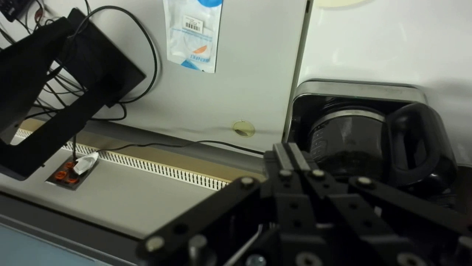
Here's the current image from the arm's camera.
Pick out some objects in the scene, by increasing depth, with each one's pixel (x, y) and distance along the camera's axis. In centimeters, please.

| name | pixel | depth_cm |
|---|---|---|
| black coffee maker | [389, 134] | 37.0 |
| white blue plastic packet | [192, 26] | 64.0 |
| black power cable | [41, 10] | 75.6 |

